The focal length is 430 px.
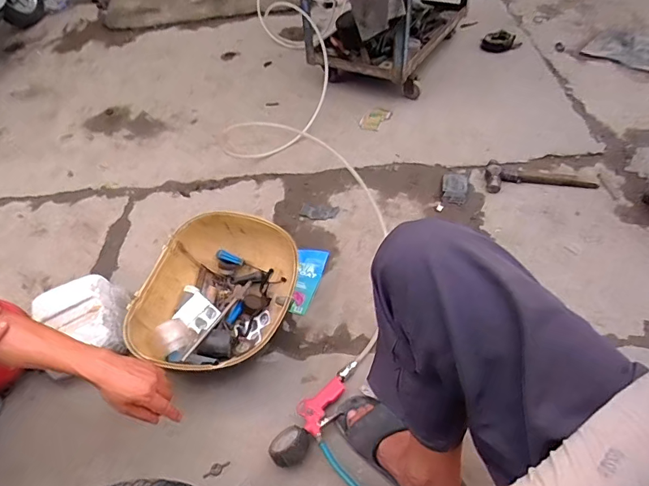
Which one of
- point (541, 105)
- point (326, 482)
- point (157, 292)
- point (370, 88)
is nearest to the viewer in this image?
point (326, 482)

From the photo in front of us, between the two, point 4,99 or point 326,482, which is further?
point 4,99

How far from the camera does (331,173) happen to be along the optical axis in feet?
4.47

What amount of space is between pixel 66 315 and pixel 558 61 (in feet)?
5.76

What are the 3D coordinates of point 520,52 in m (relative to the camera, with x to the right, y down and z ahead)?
(0.746, -0.725, 1.639)

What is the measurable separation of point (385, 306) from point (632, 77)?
152.4 cm

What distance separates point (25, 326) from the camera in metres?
0.66

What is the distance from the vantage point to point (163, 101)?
1715mm

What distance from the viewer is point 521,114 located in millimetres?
1390

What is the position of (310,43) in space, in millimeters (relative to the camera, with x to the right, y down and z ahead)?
(-50, -704, 1517)

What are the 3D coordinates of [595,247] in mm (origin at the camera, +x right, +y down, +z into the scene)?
(668, 12, 1060)

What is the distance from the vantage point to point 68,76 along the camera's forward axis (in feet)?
6.04

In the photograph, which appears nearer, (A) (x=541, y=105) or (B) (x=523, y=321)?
(B) (x=523, y=321)

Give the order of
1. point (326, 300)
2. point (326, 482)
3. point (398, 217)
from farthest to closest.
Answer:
1. point (398, 217)
2. point (326, 300)
3. point (326, 482)

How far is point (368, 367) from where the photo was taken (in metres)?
0.91

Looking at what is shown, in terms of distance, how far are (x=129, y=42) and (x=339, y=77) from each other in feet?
3.38

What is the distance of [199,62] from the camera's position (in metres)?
1.83

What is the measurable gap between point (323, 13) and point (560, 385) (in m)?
2.11

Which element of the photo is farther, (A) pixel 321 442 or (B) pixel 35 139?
(B) pixel 35 139

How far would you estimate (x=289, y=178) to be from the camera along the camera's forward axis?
4.474 feet

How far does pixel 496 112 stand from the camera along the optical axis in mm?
1404

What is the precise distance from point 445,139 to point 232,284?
80.9 cm

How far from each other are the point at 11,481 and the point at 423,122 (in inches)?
55.17
